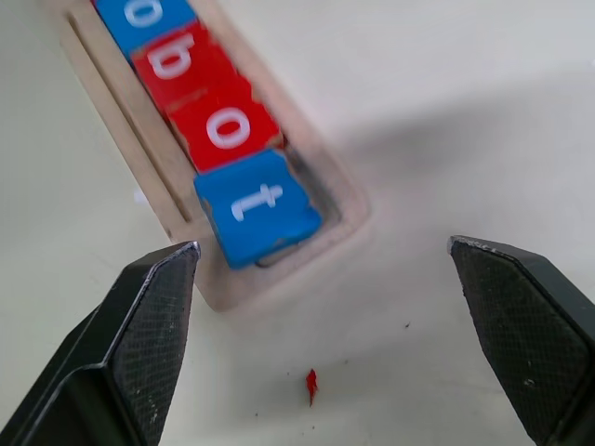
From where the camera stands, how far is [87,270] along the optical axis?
0.121 m

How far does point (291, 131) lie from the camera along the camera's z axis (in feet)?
0.454

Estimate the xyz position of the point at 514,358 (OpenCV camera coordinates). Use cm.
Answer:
(4.5, 2.8, 7.4)

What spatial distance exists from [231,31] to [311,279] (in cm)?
10.7

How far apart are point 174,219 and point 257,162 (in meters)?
0.035

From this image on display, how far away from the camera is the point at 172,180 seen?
0.128 meters

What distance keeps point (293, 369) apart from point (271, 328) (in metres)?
0.014

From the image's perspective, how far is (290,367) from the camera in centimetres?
11.3

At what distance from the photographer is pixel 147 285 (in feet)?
0.226

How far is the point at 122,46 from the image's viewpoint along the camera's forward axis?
139 millimetres

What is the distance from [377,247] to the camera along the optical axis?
12.4cm

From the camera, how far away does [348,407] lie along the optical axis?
109mm

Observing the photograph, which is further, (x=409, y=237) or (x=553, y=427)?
(x=409, y=237)

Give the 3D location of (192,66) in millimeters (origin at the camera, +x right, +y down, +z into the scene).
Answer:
(-37, -57, 133)

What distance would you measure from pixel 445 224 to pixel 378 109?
0.168 feet

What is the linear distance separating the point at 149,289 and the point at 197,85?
0.087 metres

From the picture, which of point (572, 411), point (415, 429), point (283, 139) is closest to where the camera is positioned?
point (572, 411)

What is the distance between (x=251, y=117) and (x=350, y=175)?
41 millimetres

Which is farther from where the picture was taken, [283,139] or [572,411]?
[283,139]

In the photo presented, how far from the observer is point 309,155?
0.443 feet

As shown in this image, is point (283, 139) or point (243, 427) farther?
point (283, 139)

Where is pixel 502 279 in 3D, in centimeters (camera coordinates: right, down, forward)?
(4.4, 1.2, 7.7)

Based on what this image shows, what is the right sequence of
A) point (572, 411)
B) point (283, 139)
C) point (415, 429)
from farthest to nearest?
point (283, 139) → point (415, 429) → point (572, 411)
